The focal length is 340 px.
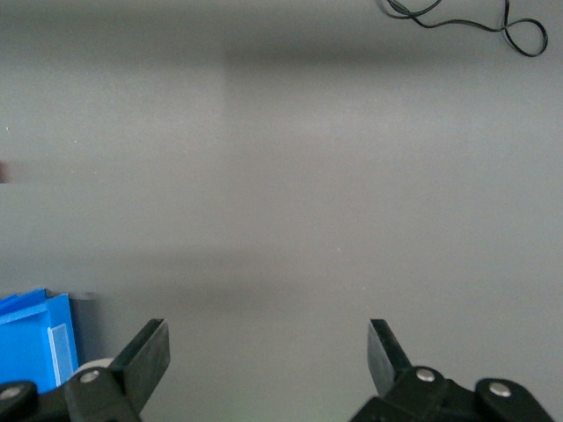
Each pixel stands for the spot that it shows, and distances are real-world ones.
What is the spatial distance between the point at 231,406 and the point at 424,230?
50.3cm

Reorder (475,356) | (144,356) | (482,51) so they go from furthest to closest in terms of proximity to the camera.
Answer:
1. (475,356)
2. (482,51)
3. (144,356)

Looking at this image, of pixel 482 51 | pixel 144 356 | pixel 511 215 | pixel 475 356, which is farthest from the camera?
pixel 475 356

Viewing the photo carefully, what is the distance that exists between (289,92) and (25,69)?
460 mm

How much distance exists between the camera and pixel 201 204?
60.9cm

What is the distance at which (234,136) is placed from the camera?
1.928ft

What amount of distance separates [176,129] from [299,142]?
0.705 ft

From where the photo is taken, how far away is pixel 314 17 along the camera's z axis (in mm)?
553

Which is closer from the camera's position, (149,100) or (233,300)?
(149,100)

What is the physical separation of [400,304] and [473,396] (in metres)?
0.559

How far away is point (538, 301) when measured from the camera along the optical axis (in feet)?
2.006

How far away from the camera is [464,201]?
589 mm

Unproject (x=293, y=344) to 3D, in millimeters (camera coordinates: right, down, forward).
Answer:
(18, 250, 644)

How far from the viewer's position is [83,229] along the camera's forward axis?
625 millimetres

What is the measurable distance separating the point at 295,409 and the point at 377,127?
55.6cm

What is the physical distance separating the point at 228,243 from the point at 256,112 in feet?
0.775

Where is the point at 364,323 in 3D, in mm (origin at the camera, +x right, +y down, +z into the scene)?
(150, 206, 631)

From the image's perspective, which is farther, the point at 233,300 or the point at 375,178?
the point at 233,300

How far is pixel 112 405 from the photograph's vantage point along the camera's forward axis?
3.39 inches

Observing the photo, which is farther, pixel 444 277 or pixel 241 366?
pixel 241 366

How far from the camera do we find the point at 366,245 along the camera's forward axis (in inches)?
23.97

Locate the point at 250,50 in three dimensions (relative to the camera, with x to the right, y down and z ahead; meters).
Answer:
(-0.056, -0.270, 0.565)

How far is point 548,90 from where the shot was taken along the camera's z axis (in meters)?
0.556
